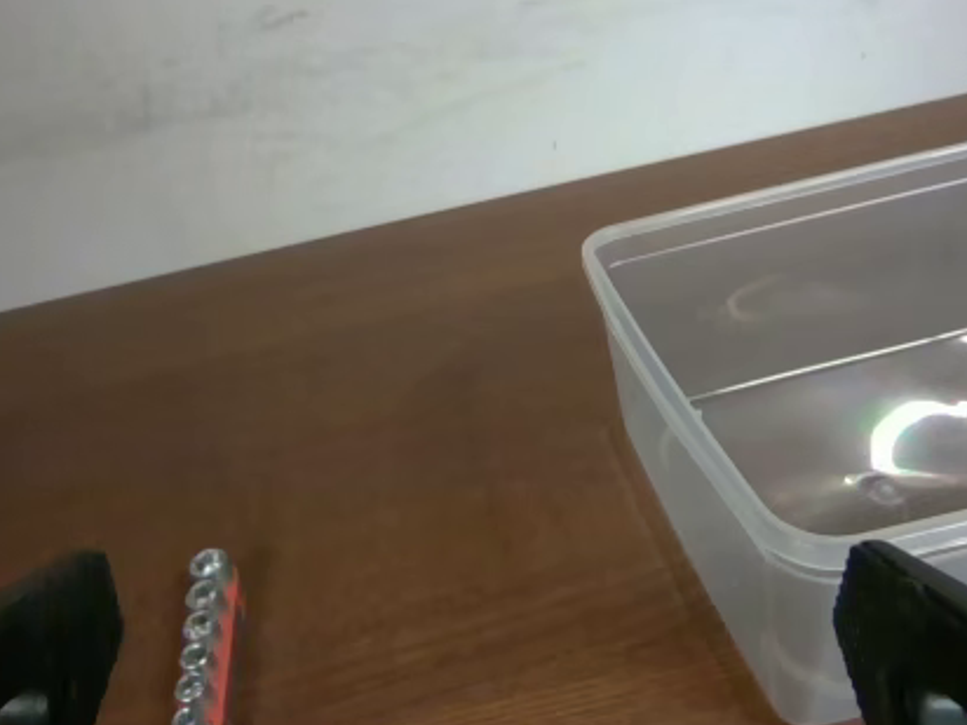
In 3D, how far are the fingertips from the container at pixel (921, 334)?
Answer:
~14.0 inches
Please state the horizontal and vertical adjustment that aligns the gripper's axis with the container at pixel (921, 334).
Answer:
right: 8.5 inches / down: 4.0 inches
